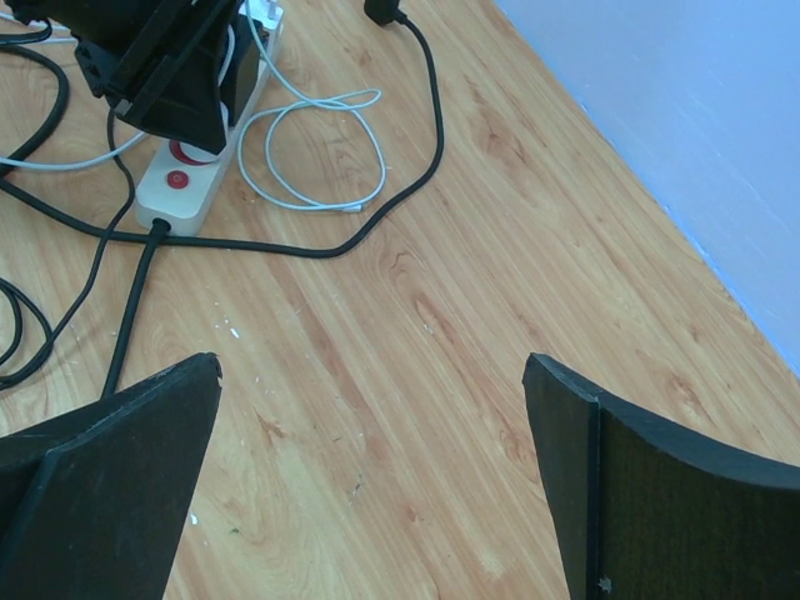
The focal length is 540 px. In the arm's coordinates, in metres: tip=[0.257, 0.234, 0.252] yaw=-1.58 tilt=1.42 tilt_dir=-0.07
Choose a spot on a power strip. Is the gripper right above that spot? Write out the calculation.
Power strip: pixel (184, 174)
Spot straight below the gripper: (256, 507)
Gap right in the image ≈ -0.087 m
Gap up in the image ≈ 0.223 m
Image right, in the arm's axes = (cos(yaw), sin(yaw)) = (cos(-1.58), sin(-1.58)) = (-0.009, -1.000)
Image up, in the arm's axes = (-sin(yaw), cos(yaw)) = (1.000, -0.009)
Move = gap right × image right + gap up × image up = -0.087 × (-0.009, -1.000) + 0.223 × (1.000, -0.009) = (0.224, 0.085) m
Goal = tip + move = (0.257, 0.234) + (0.224, 0.085) = (0.481, 0.319) m
Length of the move = √(0.224² + 0.085²) = 0.240 m
Lined up (within 0.02 m)? 0.240 ≥ 0.02, so no
